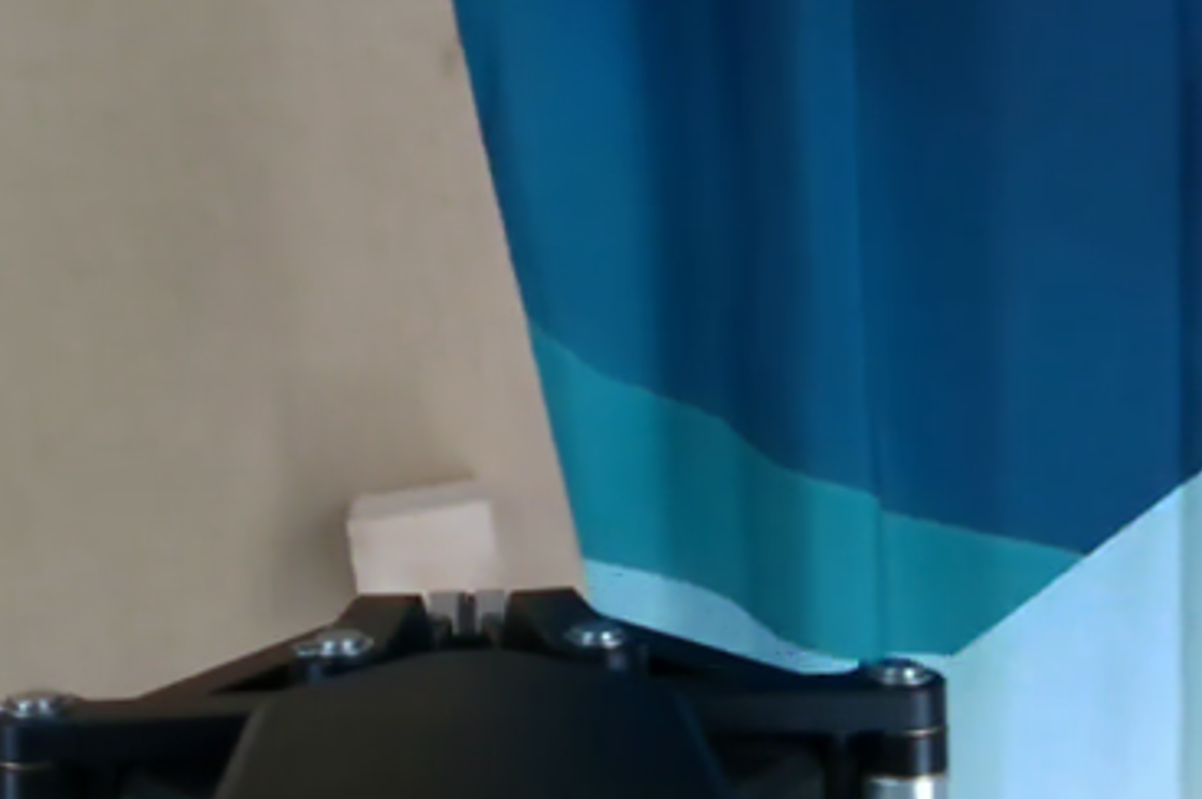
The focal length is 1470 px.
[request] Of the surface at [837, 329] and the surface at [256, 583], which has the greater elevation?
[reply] The surface at [837, 329].
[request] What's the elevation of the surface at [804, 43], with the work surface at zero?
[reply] 2.8cm.
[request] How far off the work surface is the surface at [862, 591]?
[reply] 2.1cm.
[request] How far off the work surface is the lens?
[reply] 35.0cm.
